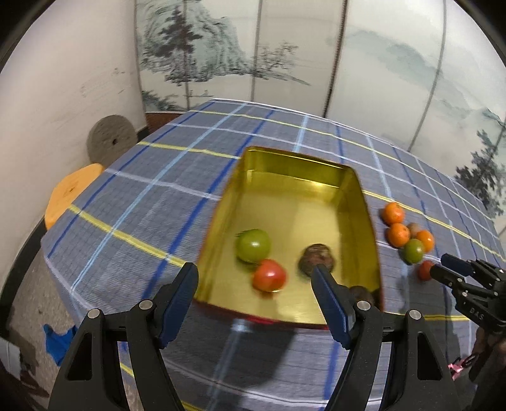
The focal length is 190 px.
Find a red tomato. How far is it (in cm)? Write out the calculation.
Position in the image: (269, 276)
Edges: (260, 291), (279, 264)
Span in the image = √((279 - 260)² + (291 - 264)²) = 33 px
Actual span ≈ 3.2 cm
Distance = focal length · actual span / span in the image = 190 · 3.2 / 33 = 18.4 cm
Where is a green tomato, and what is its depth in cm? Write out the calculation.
Position in the image: (254, 245)
Edges: (235, 246), (270, 246)
Span in the image = 270 - 235 = 35 px
Actual span ≈ 3.6 cm
Distance = focal length · actual span / span in the image = 190 · 3.6 / 35 = 19.5 cm
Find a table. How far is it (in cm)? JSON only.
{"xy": [152, 202], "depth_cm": 26.2}
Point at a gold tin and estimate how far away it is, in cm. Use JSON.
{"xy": [286, 172], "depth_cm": 30.9}
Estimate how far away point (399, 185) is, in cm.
34.5
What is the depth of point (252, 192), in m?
0.285
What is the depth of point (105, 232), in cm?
21.8
